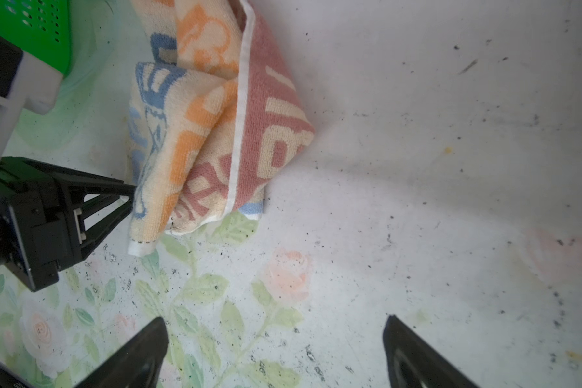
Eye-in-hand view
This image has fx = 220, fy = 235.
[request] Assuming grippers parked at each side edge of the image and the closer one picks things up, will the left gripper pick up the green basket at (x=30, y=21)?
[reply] yes
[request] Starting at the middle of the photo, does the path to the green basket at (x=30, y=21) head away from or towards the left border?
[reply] towards
